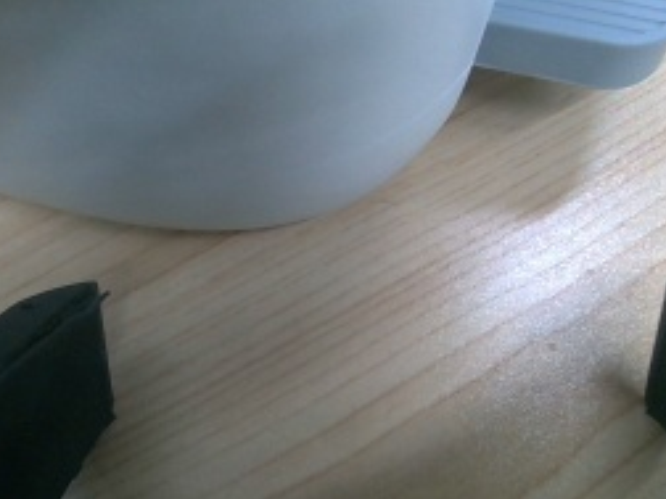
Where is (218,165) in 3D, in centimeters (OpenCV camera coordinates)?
(-2.1, -1.5, 10.3)

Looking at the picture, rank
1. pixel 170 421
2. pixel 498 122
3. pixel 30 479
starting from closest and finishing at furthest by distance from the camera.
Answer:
1. pixel 30 479
2. pixel 170 421
3. pixel 498 122

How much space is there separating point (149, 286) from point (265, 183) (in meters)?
0.03

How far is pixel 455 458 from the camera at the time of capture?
0.10m

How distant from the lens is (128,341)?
0.11 m

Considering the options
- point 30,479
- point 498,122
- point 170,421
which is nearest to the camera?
point 30,479

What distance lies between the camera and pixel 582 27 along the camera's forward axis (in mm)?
112

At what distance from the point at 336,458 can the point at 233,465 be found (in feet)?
0.06

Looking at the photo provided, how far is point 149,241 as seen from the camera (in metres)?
0.12

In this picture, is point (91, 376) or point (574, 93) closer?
point (91, 376)

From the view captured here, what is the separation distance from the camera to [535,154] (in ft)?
0.44

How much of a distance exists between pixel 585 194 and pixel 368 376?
0.213ft

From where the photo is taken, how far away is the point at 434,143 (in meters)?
0.14

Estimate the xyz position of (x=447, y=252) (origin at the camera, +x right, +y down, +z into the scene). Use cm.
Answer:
(2.4, 0.1, 12.2)

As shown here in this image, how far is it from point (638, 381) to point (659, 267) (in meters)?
0.03

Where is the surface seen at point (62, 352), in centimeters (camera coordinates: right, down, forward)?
(-3.6, 1.4, 7.4)

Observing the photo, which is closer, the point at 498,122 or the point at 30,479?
the point at 30,479

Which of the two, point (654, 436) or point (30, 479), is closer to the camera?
point (30, 479)

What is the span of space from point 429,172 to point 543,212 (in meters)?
0.03

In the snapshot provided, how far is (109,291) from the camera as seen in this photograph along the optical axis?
0.12m

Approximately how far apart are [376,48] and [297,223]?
0.148 ft

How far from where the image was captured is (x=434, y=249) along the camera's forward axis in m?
0.12

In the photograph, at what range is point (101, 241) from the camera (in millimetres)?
120
